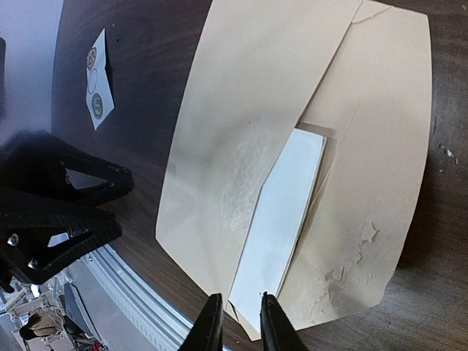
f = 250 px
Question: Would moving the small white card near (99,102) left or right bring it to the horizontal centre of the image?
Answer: right

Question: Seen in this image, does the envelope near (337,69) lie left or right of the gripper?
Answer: right

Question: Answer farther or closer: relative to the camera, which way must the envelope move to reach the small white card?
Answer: farther

